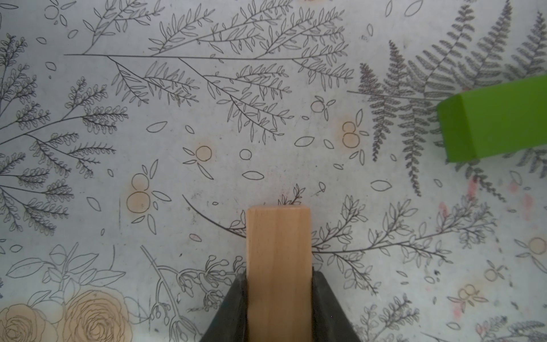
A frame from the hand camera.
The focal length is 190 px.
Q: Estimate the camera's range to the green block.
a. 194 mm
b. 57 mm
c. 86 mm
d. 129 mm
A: c. 86 mm
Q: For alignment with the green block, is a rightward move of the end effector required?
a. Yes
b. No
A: a. Yes
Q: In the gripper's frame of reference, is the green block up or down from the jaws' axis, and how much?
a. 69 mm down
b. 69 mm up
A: b. 69 mm up
